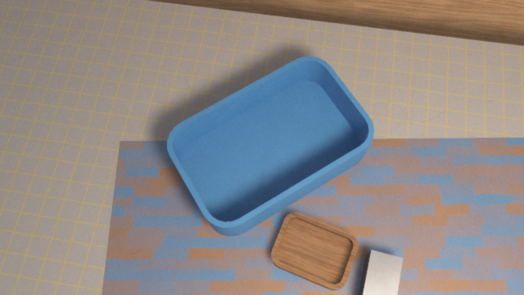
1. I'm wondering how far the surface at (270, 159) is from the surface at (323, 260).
16 cm
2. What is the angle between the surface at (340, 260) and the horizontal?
0 degrees
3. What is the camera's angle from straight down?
21 degrees
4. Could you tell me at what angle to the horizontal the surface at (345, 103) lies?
90 degrees
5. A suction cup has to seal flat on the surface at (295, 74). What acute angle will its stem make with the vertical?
90 degrees
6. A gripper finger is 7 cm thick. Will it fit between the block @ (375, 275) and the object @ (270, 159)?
yes
